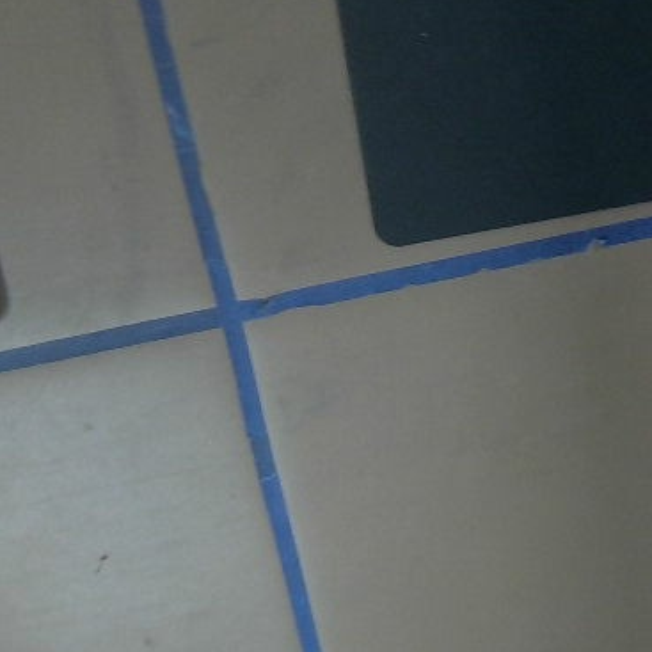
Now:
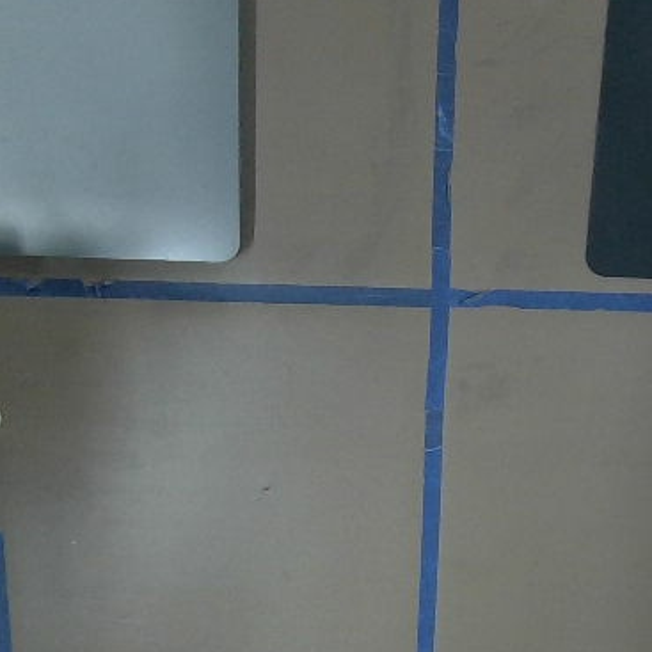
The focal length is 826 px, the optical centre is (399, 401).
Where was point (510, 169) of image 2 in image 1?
[265, 154]
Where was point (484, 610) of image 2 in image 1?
[372, 632]
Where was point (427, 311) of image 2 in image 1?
[219, 332]
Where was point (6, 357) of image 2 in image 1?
out of view
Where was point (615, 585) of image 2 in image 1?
[508, 576]
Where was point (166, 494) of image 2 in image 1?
[1, 586]
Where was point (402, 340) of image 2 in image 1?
[201, 369]
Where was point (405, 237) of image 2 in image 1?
[171, 256]
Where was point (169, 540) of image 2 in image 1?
[20, 632]
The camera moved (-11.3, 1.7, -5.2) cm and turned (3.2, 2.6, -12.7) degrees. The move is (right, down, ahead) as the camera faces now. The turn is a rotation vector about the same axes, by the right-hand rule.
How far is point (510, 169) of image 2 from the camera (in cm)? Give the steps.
In image 1: (265, 154)
Lens distortion: small
With the camera's turn undone = (265, 154) rotated by (-3.2, -2.6, 12.7) degrees = (281, 174)
Disparity in x = 281 - 510 = -229 px
Pixels from centre = 281 - 399 = -118 px
Depth = (focal length * move right - pixels from centre * move ahead) / disparity = (826 * (-11.3) - (-118) * (-5.2)) / (-229) = (-9333.8 - 613.6) / (-229) = -9947.4 / (-229) = 43.4 cm
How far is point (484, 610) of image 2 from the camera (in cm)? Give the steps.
In image 1: (372, 632)
Lens distortion: small
With the camera's turn undone = (372, 632) rotated by (-3.2, -2.6, 12.7) degrees = (277, 667)
Disparity in x = 277 - 484 = -207 px
Pixels from centre = 277 - 399 = -122 px
Depth = (focal length * move right - pixels from centre * move ahead) / disparity = (826 * (-11.3) - (-122) * (-5.2)) / (-207) = (-9333.8 - 634.4) / (-207) = -9968.2 / (-207) = 48.2 cm
